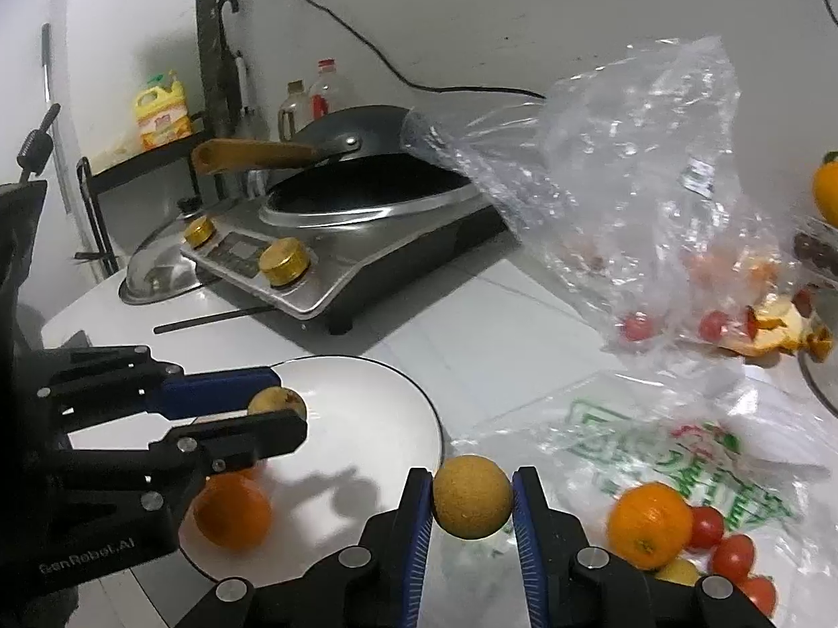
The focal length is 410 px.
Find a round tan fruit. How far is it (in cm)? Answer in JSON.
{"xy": [471, 497], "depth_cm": 10.9}
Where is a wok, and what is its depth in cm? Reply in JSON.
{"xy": [355, 200], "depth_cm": 37.7}
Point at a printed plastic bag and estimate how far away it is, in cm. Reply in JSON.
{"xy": [679, 448], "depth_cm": 23.6}
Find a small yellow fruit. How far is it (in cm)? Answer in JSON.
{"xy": [677, 572], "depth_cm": 16.7}
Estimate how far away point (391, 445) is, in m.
0.251
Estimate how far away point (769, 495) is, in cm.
20.1
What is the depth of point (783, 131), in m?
0.365
